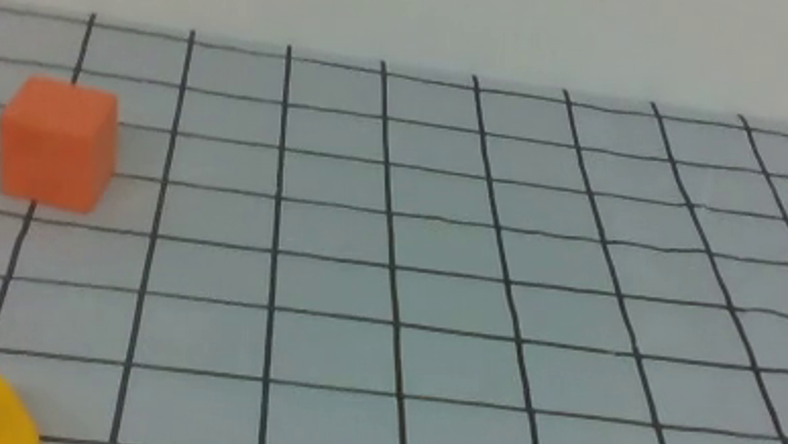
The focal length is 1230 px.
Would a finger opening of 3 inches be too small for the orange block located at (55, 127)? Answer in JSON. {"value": false}
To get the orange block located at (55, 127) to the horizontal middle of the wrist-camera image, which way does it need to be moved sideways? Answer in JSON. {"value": "right"}
